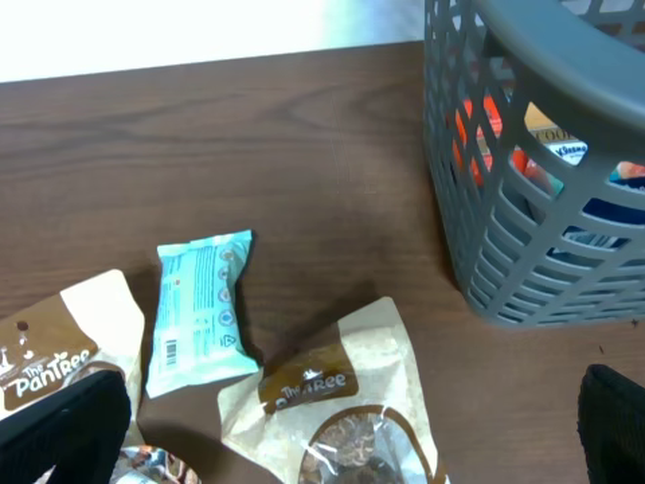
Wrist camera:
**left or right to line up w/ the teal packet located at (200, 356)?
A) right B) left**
B) left

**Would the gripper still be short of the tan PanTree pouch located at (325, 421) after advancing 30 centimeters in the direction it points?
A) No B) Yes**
A) No

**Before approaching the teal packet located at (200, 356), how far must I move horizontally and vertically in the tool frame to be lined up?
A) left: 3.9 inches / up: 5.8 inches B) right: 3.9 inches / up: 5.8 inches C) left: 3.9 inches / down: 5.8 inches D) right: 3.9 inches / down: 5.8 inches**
C) left: 3.9 inches / down: 5.8 inches

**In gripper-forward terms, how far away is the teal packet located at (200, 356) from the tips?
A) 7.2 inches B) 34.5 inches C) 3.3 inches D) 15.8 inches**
A) 7.2 inches

